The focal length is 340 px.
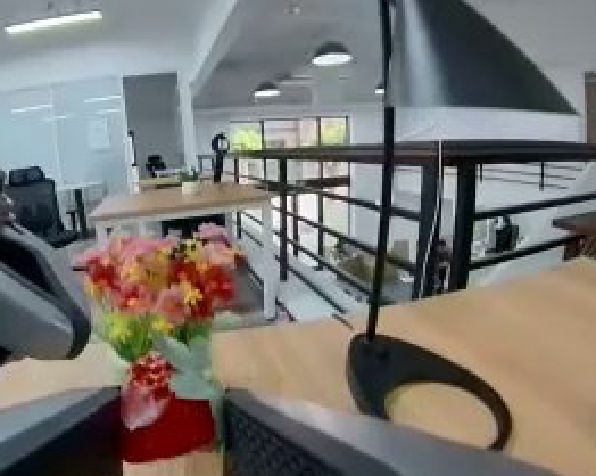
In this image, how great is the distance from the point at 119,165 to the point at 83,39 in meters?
1.992

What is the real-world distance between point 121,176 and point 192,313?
17.117 feet

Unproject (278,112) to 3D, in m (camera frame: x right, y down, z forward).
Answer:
(-0.298, -2.461, 6.656)

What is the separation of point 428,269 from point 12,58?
566.8 centimetres

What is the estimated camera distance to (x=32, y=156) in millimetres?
3962

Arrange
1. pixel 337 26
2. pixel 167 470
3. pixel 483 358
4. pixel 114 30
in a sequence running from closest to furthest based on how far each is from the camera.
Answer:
pixel 167 470 < pixel 483 358 < pixel 114 30 < pixel 337 26

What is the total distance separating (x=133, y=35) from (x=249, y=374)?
5352 millimetres

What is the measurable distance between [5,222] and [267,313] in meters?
1.921

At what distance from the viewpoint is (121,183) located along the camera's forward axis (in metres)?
4.708

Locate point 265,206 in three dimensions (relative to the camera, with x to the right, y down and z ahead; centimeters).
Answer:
(-17.3, -17.2, 187.2)

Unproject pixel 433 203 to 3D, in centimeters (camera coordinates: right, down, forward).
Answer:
(41.4, -10.0, 108.2)

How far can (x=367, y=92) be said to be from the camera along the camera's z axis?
7.064 m

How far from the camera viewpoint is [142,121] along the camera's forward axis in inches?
189.52

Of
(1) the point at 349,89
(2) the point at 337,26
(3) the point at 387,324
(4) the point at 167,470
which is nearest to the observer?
(4) the point at 167,470

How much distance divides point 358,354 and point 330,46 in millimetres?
4732

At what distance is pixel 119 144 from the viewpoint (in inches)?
178.44

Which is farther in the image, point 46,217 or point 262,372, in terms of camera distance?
point 46,217

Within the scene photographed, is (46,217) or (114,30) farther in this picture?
(114,30)

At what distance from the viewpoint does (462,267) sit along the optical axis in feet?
3.876

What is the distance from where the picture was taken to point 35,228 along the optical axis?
240.1cm

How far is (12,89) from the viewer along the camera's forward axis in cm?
358.4

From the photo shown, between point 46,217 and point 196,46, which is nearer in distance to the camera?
point 46,217

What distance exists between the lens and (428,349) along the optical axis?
423 mm
